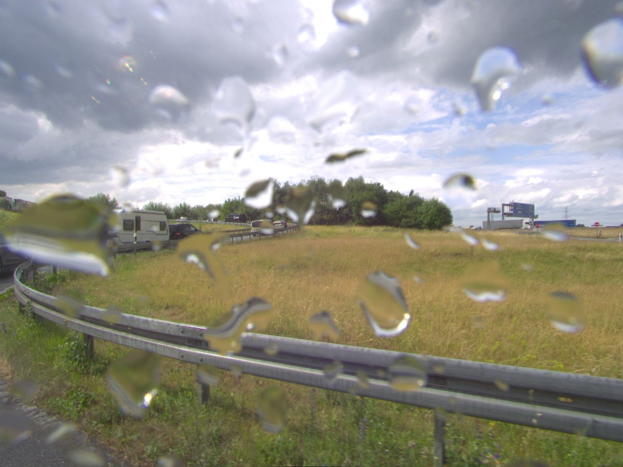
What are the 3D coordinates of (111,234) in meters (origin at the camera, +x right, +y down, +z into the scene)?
(-12.26, 0.06, 23.24)

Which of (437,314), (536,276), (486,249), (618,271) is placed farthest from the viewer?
(486,249)

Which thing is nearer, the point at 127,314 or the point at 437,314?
the point at 127,314

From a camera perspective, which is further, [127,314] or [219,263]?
[219,263]

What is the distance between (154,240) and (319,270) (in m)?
13.7

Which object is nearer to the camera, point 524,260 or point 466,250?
point 524,260

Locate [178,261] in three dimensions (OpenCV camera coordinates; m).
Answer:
(-6.51, 1.32, 18.64)

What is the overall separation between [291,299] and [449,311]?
377cm

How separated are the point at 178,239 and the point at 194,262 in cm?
1283

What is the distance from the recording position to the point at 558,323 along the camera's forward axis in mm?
7755

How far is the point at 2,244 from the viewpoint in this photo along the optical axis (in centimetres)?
1215

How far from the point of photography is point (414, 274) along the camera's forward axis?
1999 centimetres

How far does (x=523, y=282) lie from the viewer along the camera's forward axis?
684 inches

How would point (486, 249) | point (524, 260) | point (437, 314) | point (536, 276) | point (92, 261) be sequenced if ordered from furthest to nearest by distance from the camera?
point (486, 249)
point (524, 260)
point (536, 276)
point (92, 261)
point (437, 314)

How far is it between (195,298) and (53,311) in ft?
15.0

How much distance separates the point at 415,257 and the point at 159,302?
1877 centimetres

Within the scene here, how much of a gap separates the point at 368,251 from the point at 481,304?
1725cm

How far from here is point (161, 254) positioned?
20808 mm

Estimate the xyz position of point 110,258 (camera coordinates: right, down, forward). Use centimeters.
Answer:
(-948, 116, 1785)

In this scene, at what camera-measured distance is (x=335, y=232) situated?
62.4 m

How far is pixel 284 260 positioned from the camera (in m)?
21.9

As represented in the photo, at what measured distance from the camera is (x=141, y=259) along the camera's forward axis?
18.2 metres

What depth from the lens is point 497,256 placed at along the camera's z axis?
24.8m
